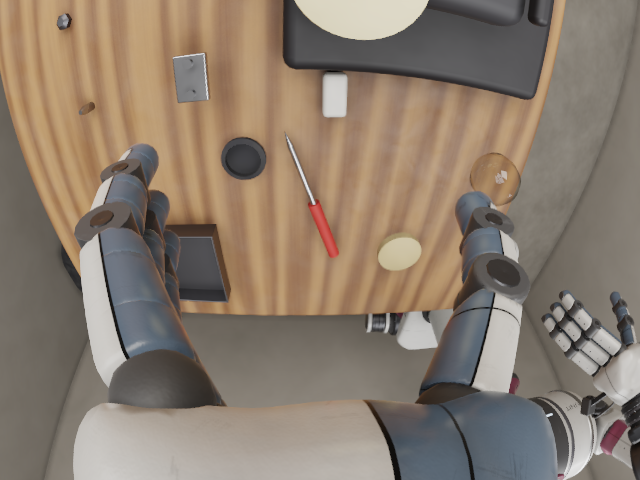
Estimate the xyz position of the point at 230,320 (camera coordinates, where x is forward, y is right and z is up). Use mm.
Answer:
(1779, -539, -484)

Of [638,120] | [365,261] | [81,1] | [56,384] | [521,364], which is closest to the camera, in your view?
[81,1]

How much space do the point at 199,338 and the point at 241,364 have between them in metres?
0.313

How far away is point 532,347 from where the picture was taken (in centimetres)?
162.7

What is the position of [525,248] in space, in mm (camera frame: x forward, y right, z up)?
(1580, 1227, -51)

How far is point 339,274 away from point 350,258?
0.038 meters

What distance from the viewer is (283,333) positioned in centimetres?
173.3

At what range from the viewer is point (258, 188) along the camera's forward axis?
39.2cm

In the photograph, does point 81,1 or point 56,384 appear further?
point 56,384

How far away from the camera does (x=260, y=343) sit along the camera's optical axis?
167.1cm

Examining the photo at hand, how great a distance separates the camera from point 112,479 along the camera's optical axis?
0.022 metres

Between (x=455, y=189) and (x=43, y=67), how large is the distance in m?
0.591

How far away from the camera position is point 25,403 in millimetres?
879

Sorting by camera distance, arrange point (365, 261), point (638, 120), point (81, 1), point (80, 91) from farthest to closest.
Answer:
point (638, 120) > point (365, 261) > point (80, 91) > point (81, 1)

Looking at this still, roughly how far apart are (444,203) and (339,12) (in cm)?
31.1

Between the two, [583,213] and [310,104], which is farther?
[583,213]

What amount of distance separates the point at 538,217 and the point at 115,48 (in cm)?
187.0

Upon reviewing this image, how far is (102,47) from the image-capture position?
0.251 meters

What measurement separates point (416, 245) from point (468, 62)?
27.0 centimetres

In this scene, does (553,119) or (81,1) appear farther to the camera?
(553,119)

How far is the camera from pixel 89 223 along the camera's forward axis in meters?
0.066

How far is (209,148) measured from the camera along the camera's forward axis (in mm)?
351

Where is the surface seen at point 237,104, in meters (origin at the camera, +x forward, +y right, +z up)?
(0.319, -0.093, 0.152)
